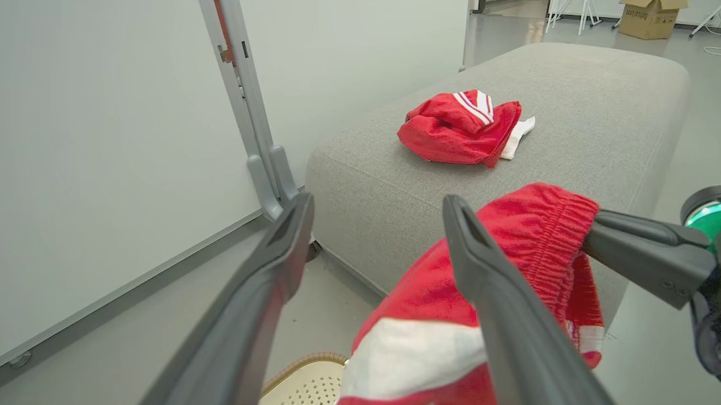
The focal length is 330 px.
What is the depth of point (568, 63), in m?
0.877
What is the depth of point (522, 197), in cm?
16.5
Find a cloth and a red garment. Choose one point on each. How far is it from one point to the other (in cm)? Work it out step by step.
Cloth: pixel (417, 366), depth ~ 12.5 cm
Red garment: pixel (455, 131), depth ~ 47.1 cm
Gap across the image ~ 18.3 cm
Depth gap = 47.1 - 12.5 = 34.6 cm
Distance = sqrt(gap across the image**2 + depth gap**2) = sqrt(18.3**2 + 34.6**2) = 39.1 cm
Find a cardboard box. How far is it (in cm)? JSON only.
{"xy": [652, 5], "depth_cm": 244.6}
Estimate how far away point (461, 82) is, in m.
0.809
